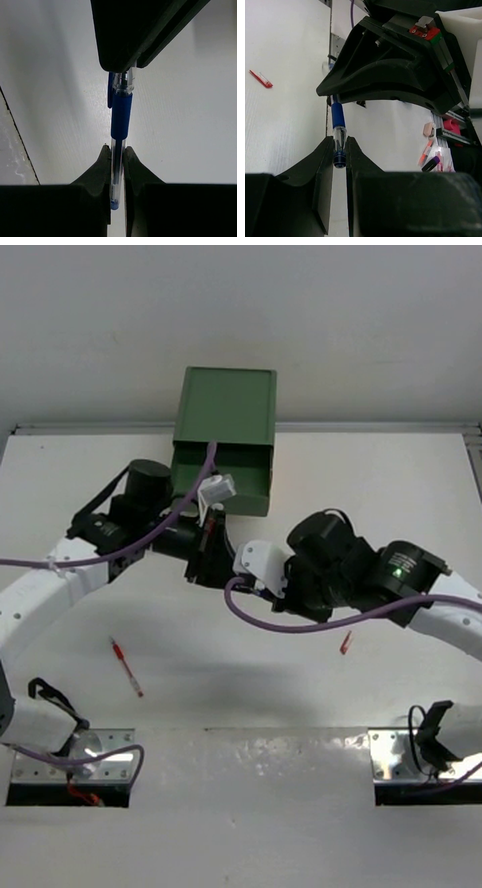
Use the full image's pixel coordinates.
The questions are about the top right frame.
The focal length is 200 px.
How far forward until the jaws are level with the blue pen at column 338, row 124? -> 1.6 centimetres
